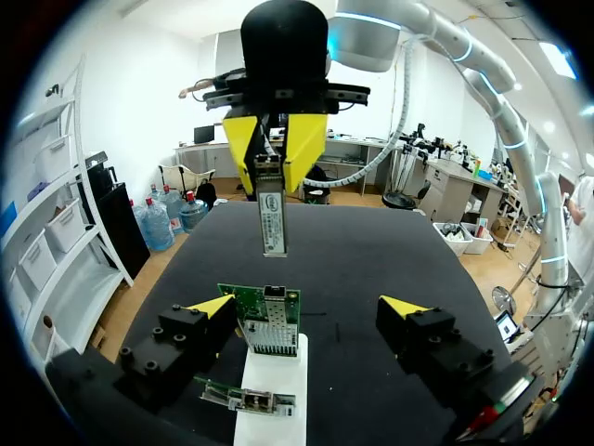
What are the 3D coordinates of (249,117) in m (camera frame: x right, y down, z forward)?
(-0.030, -0.059, 0.090)

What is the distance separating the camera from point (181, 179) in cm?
160.2

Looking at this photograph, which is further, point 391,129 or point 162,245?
point 391,129

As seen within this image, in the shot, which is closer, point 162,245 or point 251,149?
point 251,149

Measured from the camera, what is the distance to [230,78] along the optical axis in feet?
0.387

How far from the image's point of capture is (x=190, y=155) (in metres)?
2.450

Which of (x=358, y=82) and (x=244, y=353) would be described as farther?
(x=358, y=82)

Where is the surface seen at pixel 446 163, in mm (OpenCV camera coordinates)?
(1634, -732, 1749)

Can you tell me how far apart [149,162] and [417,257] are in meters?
2.538

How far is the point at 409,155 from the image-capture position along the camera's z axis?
77.42 inches

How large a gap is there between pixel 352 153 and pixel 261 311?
8.956 feet

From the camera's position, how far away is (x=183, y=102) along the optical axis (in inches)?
75.65

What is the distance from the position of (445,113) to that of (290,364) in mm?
3429

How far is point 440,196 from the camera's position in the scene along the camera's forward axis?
4.966ft

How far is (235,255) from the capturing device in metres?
0.388

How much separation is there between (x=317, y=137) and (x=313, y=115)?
1.3 cm

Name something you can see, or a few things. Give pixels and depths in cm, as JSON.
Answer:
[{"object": "metal network port", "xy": [277, 295], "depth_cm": 13.8}, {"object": "white stand", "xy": [270, 374], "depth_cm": 19.1}, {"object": "silver optical module", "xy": [271, 213], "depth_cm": 9.9}, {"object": "green circuit board", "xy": [269, 321], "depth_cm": 15.7}]

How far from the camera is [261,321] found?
0.160 metres
